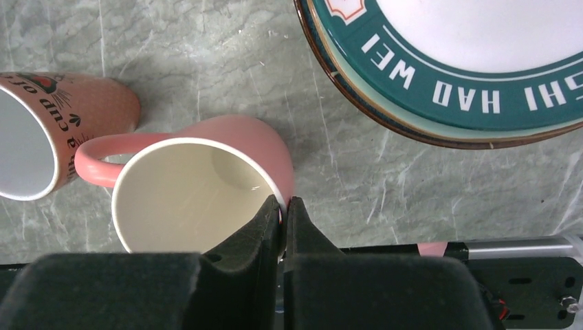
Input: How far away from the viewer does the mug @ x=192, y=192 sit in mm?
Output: 188 mm
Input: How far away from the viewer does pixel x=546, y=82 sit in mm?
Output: 146 mm
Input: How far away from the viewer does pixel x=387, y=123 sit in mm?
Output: 169 mm
